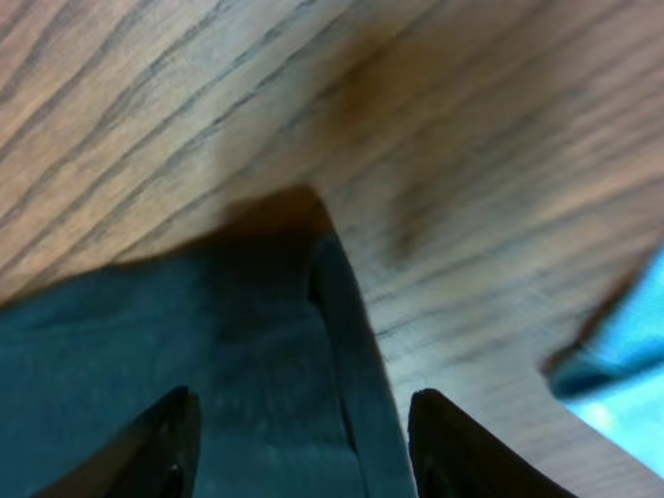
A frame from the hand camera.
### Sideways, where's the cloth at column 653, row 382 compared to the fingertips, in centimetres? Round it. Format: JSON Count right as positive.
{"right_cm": 9}

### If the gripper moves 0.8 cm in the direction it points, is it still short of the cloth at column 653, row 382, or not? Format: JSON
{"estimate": true}

